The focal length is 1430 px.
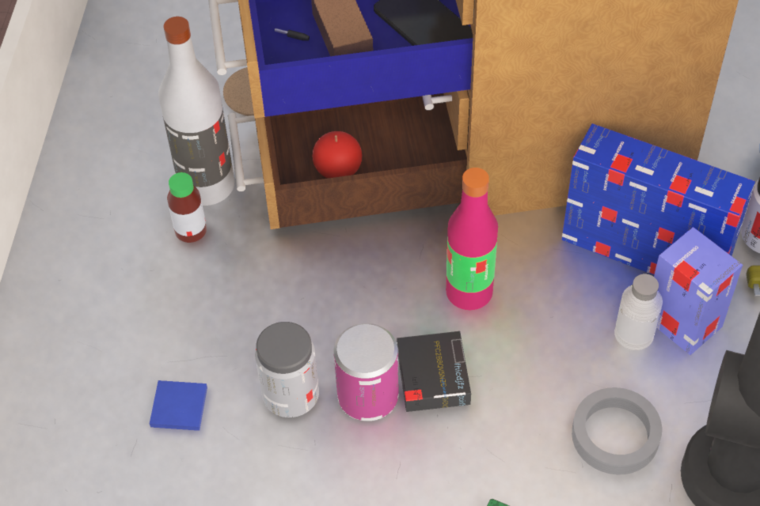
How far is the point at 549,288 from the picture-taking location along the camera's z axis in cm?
181.5

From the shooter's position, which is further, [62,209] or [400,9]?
[62,209]

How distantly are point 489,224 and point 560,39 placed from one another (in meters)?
0.230

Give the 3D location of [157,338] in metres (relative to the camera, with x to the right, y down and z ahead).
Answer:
(-0.278, 0.107, 1.783)

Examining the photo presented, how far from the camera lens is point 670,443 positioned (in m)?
1.684

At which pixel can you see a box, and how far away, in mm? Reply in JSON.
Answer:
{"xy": [694, 289], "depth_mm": 1660}

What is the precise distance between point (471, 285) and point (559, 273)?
14.0 centimetres

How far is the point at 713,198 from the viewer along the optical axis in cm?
167.8

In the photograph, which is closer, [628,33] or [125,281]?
[628,33]

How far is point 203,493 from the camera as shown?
5.442ft

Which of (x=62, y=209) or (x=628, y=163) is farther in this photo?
(x=62, y=209)

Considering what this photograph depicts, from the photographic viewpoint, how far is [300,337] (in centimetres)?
164.2

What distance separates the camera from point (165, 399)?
67.79 inches

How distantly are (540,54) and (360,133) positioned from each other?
1.248 feet

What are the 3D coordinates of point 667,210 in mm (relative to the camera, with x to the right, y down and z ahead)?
(346, -51, 1714)

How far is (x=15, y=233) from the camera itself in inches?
74.13

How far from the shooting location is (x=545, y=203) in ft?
6.171

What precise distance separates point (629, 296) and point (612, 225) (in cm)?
12.3
